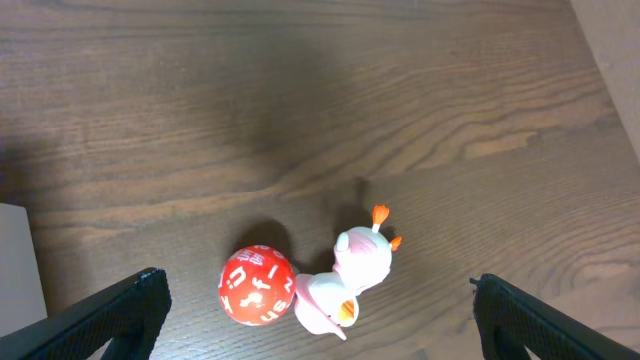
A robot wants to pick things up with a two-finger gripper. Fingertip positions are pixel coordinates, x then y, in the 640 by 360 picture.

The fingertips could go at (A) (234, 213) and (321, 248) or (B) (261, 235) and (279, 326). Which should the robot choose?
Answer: B

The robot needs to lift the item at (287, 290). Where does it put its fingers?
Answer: [[209, 308], [299, 260]]

